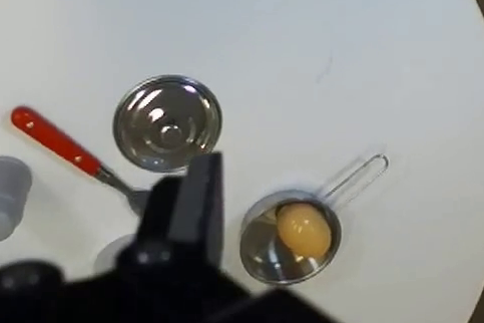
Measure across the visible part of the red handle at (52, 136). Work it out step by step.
Actual size ≈ 8.6 cm
Opposite edges: (12, 110), (99, 168)
Apparent size = √((99 − 12)² + (168 − 110)²) = 105 px
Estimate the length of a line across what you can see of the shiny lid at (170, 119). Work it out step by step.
Actual size ≈ 9.2 cm
Opposite edges: (120, 150), (213, 94)
Apparent size = √((213 − 120)² + (150 − 94)²) = 109 px
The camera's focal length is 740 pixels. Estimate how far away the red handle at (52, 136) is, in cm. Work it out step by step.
Distance from the camera = focal length × actual size ÷ apparent size = 740 × 8.6 ÷ 105 = 60.6 cm
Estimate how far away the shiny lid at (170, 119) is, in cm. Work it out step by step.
Distance from the camera = focal length × actual size ÷ apparent size = 740 × 9.2 ÷ 109 = 62.5 cm
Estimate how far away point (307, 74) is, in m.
0.64
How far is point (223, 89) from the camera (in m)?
0.63
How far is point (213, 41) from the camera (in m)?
0.61
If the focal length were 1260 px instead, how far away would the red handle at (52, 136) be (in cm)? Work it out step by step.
Distance from the camera = focal length × actual size ÷ apparent size = 1260 × 8.6 ÷ 105 = 103.2 cm
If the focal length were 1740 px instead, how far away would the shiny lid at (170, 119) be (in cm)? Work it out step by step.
Distance from the camera = focal length × actual size ÷ apparent size = 1740 × 9.2 ÷ 109 = 146.9 cm
